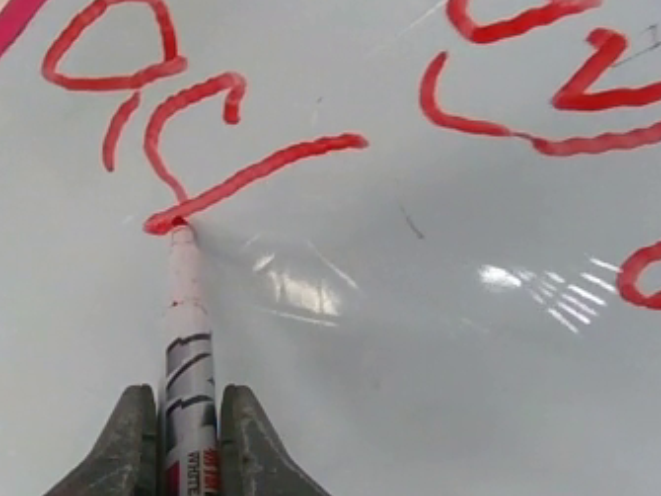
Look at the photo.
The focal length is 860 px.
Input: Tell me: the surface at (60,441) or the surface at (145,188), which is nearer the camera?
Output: the surface at (145,188)
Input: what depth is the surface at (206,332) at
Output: 15.0 centimetres
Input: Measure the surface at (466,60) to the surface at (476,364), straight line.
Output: 6.2 centimetres
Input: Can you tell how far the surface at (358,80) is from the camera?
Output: 16.3 centimetres
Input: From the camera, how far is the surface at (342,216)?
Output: 17.5 centimetres
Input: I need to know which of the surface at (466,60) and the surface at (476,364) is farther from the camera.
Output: the surface at (476,364)
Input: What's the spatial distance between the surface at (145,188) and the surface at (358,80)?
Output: 5.5 centimetres
